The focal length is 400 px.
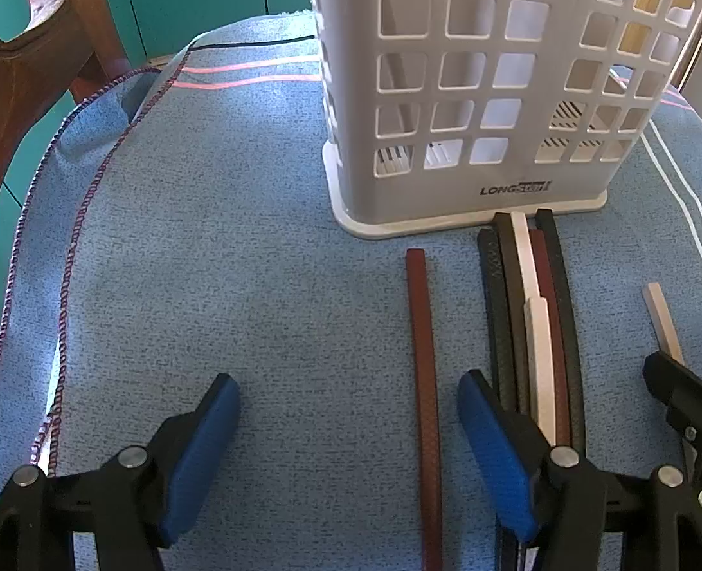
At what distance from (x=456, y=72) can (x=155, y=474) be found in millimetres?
124

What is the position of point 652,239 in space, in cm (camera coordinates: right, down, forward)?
(14.2, -2.1, 14.5)

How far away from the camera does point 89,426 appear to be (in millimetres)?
99

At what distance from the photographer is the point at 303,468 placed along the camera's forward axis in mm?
105

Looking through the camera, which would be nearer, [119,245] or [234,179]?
[119,245]

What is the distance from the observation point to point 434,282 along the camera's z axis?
139 mm

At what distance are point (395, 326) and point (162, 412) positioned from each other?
0.080 metres

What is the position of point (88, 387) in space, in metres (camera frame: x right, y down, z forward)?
(-0.086, 0.034, 0.105)

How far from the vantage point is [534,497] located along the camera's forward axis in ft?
0.215

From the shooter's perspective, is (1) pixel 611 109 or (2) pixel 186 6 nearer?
(1) pixel 611 109

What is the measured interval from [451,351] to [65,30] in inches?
8.75

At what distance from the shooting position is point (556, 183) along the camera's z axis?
14.3cm

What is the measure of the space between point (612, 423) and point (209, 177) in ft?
0.599

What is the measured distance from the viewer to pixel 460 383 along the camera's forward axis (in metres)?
0.115

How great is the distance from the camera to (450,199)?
0.144 meters

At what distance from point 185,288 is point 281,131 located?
89 mm

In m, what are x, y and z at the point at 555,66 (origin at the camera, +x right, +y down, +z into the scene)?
(0.062, -0.065, 0.093)

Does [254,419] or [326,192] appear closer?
[254,419]

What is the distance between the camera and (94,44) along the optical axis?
0.482 feet

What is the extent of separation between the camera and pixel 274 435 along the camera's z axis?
11.0cm

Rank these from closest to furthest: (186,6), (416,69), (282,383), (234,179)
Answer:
(416,69) < (282,383) < (234,179) < (186,6)

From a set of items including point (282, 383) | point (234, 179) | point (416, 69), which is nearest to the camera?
point (416, 69)

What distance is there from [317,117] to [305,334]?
0.367ft
